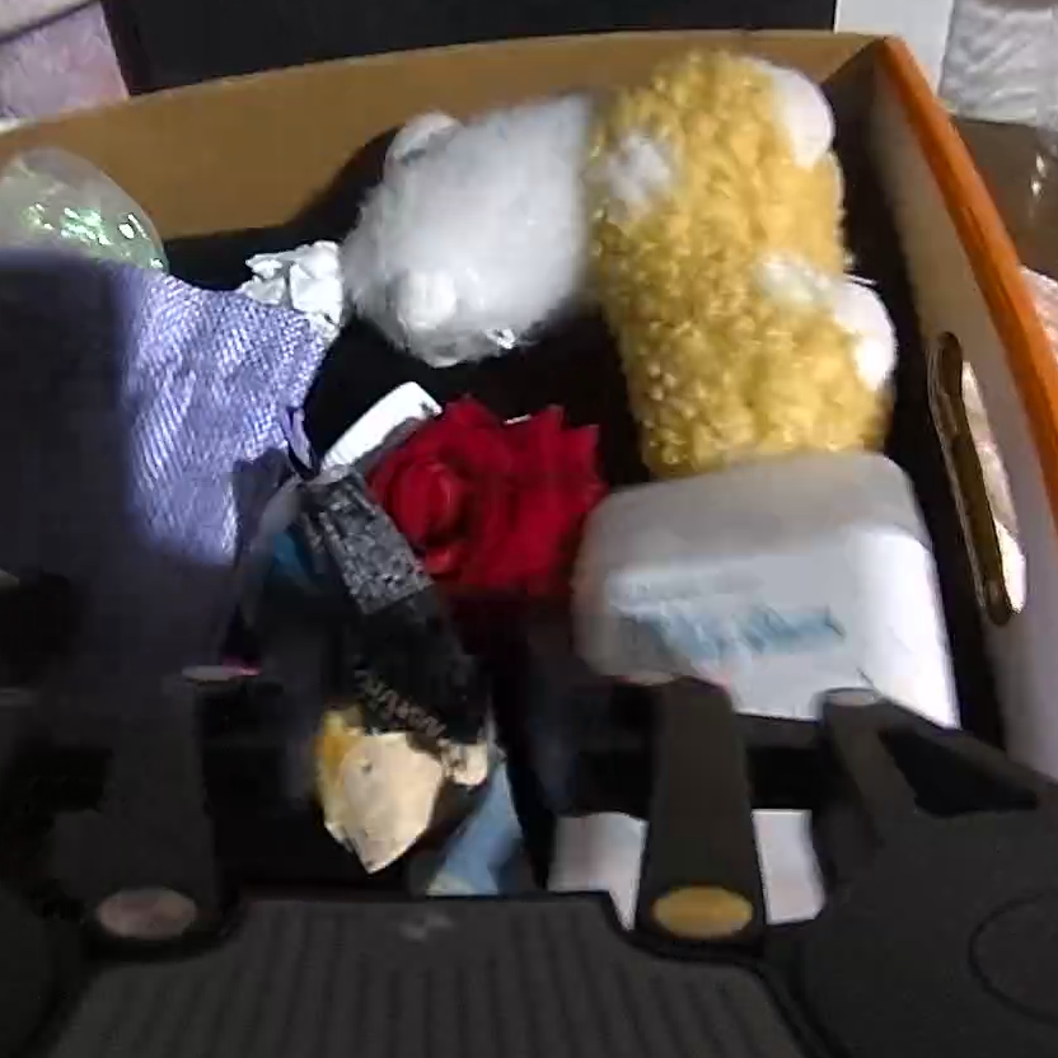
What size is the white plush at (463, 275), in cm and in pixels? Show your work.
True size ≈ 5.5 cm
Endpoints: (461, 361), (469, 121)
Size in the image = √((469 − 461)² + (361 − 121)²) = 240 px
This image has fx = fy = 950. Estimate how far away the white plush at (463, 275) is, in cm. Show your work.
Distance = focal length × true size / size in the image = 950 × 5.5 / 240 = 21.8 cm
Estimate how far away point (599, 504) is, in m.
0.174
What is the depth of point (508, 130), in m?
0.206
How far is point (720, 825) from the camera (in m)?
0.067
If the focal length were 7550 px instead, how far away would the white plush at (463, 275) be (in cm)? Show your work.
Distance = focal length × true size / size in the image = 7550 × 5.5 / 240 = 173.0 cm
